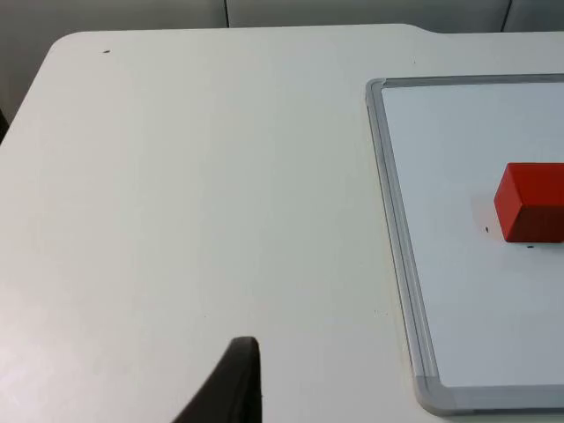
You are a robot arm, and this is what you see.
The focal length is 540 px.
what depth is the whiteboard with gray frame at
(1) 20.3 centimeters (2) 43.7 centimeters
2
